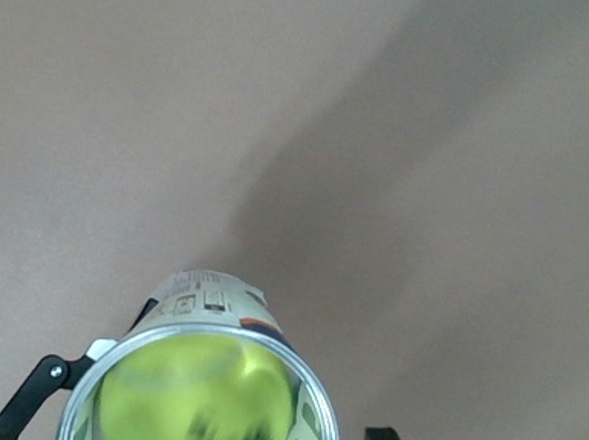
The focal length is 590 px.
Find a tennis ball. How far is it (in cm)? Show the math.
Location: (193, 407)
Opposite edges: (100, 419), (292, 419)
Size in pixels = 292 - 100 = 192 px
Physical size ≈ 6.8 cm
Depth = focal length · physical size / size in pixels = 590 · 6.8 / 192 = 20.9 cm
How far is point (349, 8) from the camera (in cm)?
38.5
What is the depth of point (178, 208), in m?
0.440
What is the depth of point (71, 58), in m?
0.414
